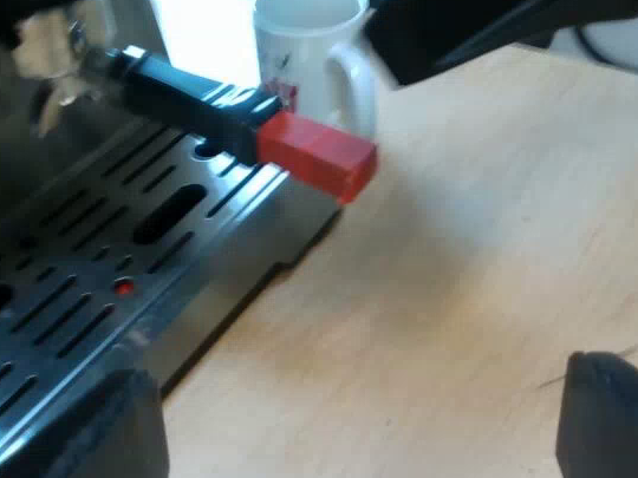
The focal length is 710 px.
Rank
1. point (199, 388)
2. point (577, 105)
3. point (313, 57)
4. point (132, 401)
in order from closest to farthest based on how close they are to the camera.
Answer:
point (132, 401) < point (199, 388) < point (313, 57) < point (577, 105)

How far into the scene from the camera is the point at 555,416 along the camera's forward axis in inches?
14.23

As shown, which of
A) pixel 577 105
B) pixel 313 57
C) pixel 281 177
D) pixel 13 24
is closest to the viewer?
pixel 13 24

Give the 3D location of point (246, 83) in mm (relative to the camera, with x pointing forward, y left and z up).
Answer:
(613, 61, 132)

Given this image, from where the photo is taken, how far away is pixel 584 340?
0.395 metres

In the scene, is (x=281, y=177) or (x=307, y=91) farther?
(x=307, y=91)

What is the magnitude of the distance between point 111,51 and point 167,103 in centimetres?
4.7

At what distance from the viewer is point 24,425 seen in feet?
1.014

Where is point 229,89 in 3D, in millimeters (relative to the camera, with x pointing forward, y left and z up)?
(296, 36, 61)

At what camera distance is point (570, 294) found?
0.421 meters

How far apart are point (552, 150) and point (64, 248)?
343 millimetres

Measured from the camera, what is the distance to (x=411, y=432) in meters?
0.359

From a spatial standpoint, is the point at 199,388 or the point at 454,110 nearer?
the point at 199,388

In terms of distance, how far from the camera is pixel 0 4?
298 millimetres

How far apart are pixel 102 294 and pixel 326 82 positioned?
222 mm

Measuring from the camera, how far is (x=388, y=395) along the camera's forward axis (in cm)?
37.6

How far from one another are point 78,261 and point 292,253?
11.9cm

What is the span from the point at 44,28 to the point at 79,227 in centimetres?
12.4

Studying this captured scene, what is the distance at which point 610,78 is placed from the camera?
1.943 feet

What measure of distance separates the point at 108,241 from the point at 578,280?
27.3 centimetres

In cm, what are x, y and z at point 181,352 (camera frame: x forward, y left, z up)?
(36.4, 6.9, -5.7)

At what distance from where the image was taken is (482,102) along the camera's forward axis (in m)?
0.576
